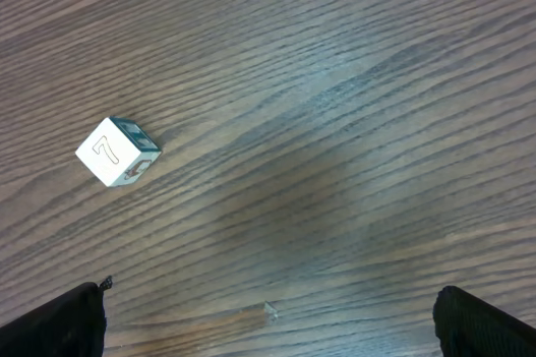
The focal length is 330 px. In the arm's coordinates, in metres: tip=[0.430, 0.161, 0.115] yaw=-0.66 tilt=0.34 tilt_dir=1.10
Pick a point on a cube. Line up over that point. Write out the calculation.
Cube: at (119, 152)
Where the gripper would land: (290, 218)
Offset right in the picture: about -0.099 m
Offset up in the picture: about 0.042 m
Picture right, in the arm's axes = (cos(yaw), sin(yaw)) = (cos(-0.66), sin(-0.66)) = (0.790, -0.613)
Picture up, in the arm's axes = (-sin(yaw), cos(yaw)) = (0.613, 0.790)
Move = offset right * picture right + offset up * picture up = -0.099 * (0.790, -0.613) + 0.042 * (0.613, 0.790) = (-0.052, 0.094) m
New position = tip + move = (0.430, 0.161) + (-0.052, 0.094) = (0.378, 0.255) m
Distance to move = sqrt((-0.052)^2 + 0.094^2) = 0.107 m
Lined up already (within 0.02 m)? 0.107 >= 0.02, so no
